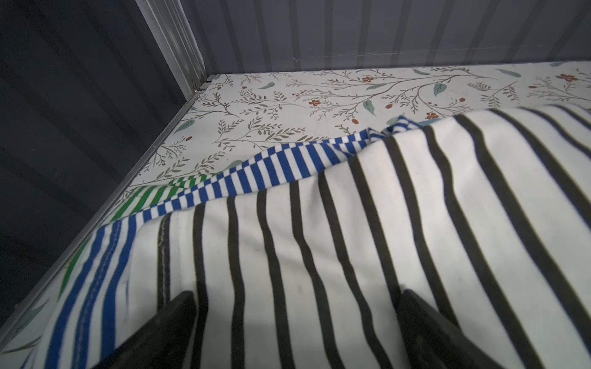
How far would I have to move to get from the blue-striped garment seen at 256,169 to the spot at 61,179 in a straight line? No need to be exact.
That's roughly 264 millimetres.
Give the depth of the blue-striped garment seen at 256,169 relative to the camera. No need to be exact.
128 millimetres or so.
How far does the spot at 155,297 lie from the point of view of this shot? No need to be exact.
That's 86 millimetres.
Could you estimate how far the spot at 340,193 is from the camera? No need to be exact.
It's roughly 99 millimetres from the lens.
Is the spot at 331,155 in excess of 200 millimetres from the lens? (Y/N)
N
